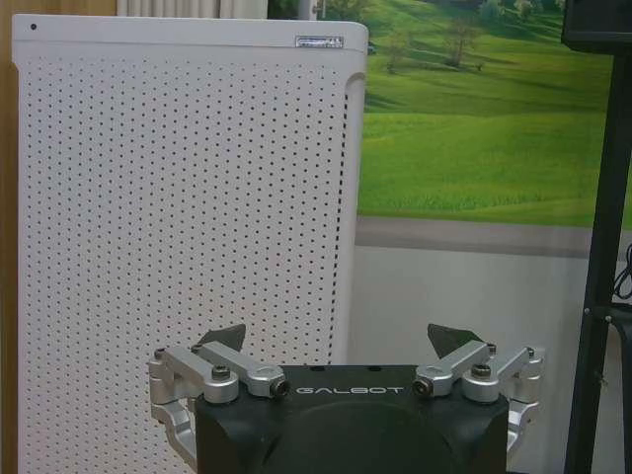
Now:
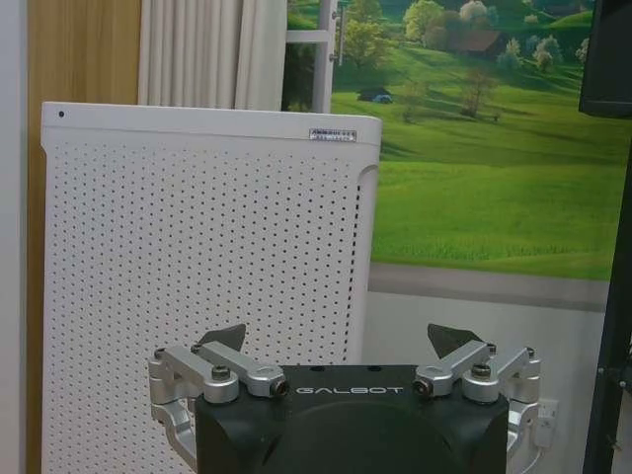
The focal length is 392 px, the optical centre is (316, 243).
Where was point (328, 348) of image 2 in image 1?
[318, 262]
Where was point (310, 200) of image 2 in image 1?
[297, 110]
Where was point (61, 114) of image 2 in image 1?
[33, 26]
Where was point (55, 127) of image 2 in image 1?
[27, 41]
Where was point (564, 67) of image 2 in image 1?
[544, 16]
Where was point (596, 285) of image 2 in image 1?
[580, 232]
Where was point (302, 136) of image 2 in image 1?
[288, 44]
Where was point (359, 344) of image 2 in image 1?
[350, 259]
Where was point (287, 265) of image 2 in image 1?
[275, 177]
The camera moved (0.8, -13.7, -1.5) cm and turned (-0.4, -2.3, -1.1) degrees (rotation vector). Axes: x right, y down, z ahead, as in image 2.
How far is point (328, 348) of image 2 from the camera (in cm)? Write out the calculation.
Same point in image 1: (318, 262)
Lens distortion: small
Corrected for the turn = (318, 262) rotated by (0.4, 2.3, 1.1) degrees = (333, 259)
Disparity in y = 259 − 348 = -89 px
Pixels from centre = 259 − 243 = 16 px
Depth = (focal length × move down − pixels from centre × move ahead) / disparity = (392 × (-13.7) − 16 × (-1.5)) / (-89) = (-5370.4 − (-24)) / (-89) = -5346.4 / (-89) = 60.1 cm
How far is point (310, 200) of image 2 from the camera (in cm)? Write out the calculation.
Same point in image 1: (297, 110)
Lens distortion: small
Corrected for the turn = (297, 110) rotated by (0.4, 2.3, 1.1) degrees = (315, 107)
Disparity in y = 107 − 200 = -93 px
Pixels from centre = 107 − 243 = -136 px
Depth = (focal length × move down − pixels from centre × move ahead) / disparity = (392 × (-13.7) − (-136) × (-1.5)) / (-93) = (-5370.4 − 204) / (-93) = -5574.4 / (-93) = 59.9 cm
